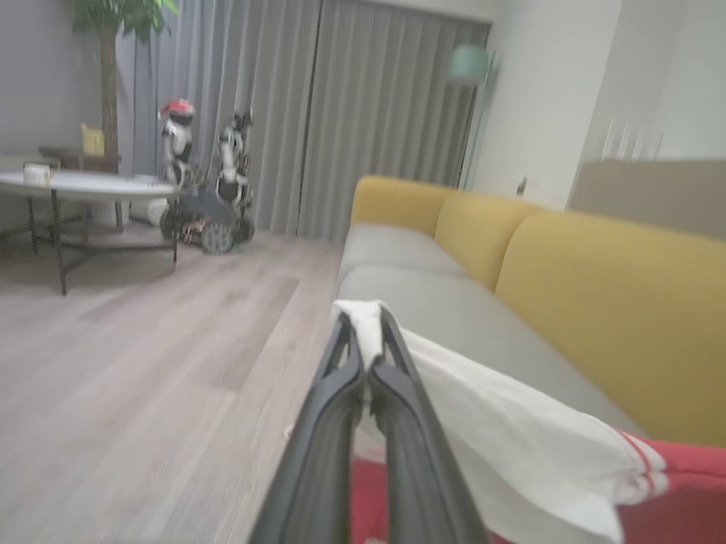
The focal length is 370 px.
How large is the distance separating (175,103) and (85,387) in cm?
266.8

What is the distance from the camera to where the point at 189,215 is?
2658 millimetres

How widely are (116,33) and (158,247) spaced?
1.658m

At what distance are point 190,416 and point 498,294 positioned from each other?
1123mm

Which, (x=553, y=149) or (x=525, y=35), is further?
(x=525, y=35)

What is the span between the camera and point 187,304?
1.647m

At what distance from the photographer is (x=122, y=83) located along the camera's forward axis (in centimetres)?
296.9

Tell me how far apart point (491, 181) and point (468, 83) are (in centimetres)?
85.7

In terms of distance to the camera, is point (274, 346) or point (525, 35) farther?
point (525, 35)

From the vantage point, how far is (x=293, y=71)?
3192 millimetres

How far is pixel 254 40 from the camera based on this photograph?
313.7 cm

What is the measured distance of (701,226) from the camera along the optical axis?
0.975 meters

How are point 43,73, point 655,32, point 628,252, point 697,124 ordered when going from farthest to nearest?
point 43,73
point 655,32
point 697,124
point 628,252

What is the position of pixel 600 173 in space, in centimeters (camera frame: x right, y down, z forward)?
(93.1, -38.7, 144.7)

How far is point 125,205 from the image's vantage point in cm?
282.9

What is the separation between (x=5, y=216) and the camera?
1761 millimetres

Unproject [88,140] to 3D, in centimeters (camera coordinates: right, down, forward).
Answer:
(-173.7, -83.2, 232.6)

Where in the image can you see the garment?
[522, 446]
